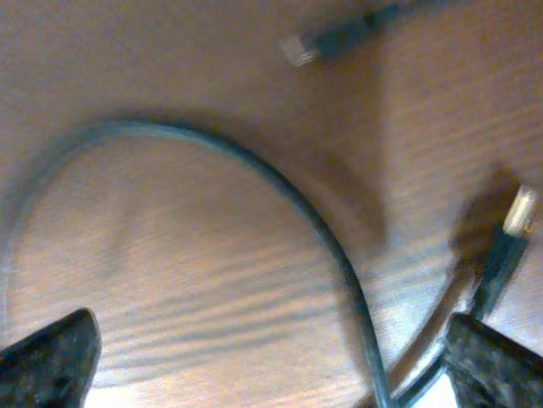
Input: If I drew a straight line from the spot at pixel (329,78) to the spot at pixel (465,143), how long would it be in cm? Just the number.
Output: 4.8
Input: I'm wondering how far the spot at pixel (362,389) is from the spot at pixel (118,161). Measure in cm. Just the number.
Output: 12.1
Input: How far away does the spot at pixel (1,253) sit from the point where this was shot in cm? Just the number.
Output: 14.5
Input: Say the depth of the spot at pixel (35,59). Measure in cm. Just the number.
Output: 13.1
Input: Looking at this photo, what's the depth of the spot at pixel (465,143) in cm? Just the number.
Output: 11.6
